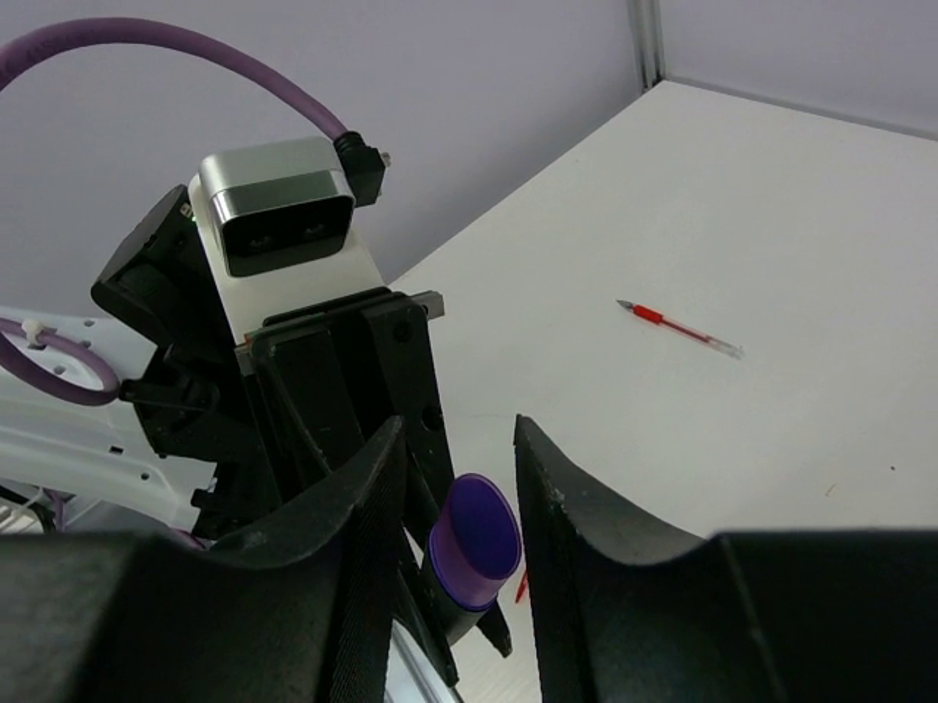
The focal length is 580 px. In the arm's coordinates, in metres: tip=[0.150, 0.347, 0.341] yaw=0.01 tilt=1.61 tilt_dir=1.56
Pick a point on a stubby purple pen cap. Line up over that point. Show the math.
Stubby purple pen cap: at (478, 545)
Going straight down, the gripper lands at: (626, 701)
Gap right in the picture ≈ 0.001 m
Gap up in the picture ≈ -0.026 m (as if seen from straight overhead; perspective puts the point's pixel above the landing spot)
Picture right, in the arm's axes = (cos(yaw), sin(yaw)) = (cos(0.01), sin(0.01)) = (1.000, 0.010)
Picture up, in the arm's axes = (-sin(yaw), cos(yaw)) = (-0.010, 1.000)
Move = gap right * picture right + gap up * picture up = 0.001 * (1.000, 0.010) + (-0.026) * (-0.010, 1.000) = (0.001, -0.026) m
New position = tip + move = (0.150, 0.347) + (0.001, -0.026) = (0.151, 0.321) m
Length of the move = sqrt(0.001^2 + (-0.026)^2) = 0.026 m
Lined up already (within 0.02 m)? 0.026 >= 0.02, so no
